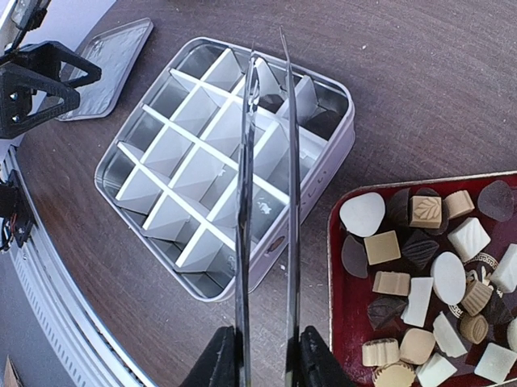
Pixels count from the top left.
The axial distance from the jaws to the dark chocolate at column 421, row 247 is 7.7 cm.
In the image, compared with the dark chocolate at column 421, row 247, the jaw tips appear lower.
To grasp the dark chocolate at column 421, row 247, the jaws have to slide right.
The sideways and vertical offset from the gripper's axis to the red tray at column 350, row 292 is 6.5 cm right and 5.9 cm down.
